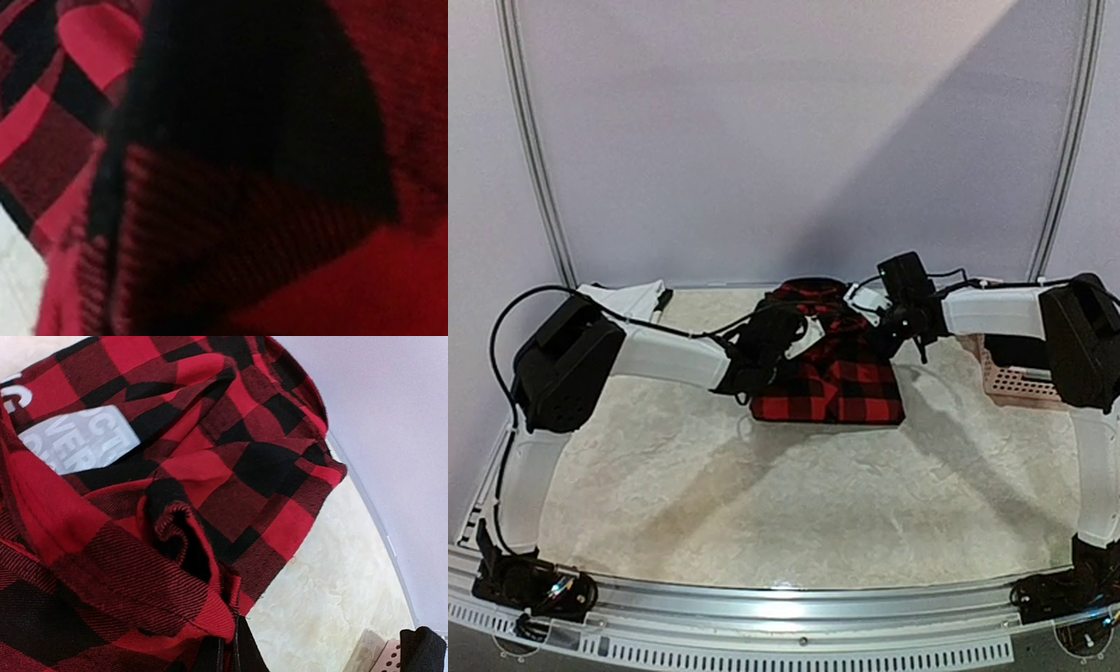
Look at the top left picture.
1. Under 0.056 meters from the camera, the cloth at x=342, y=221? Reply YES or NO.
NO
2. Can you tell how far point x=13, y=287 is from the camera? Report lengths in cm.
roughly 25.0 centimeters
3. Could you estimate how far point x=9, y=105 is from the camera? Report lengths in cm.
roughly 25.4 centimeters
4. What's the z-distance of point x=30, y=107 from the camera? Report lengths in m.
roughly 0.245 meters
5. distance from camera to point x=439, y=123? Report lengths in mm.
roughly 125 millimeters
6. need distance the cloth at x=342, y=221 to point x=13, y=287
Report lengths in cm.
roughly 17.9 centimeters
